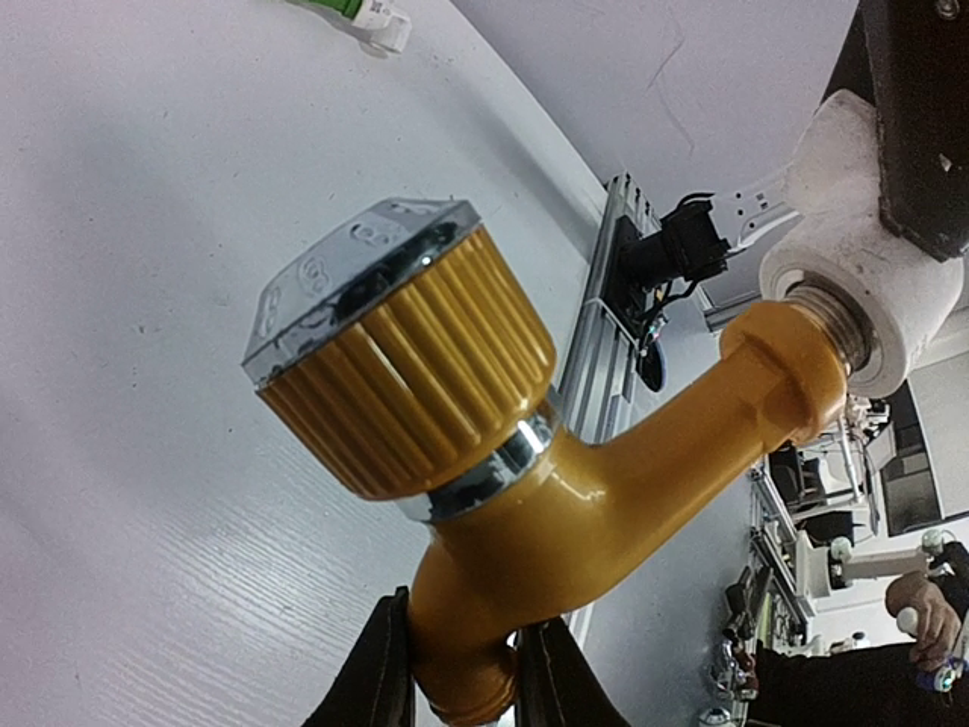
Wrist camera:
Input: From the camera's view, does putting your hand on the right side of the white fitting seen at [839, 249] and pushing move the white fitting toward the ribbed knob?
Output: yes
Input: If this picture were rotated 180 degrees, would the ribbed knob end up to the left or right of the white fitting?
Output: right
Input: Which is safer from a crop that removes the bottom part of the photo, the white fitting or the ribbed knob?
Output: the white fitting
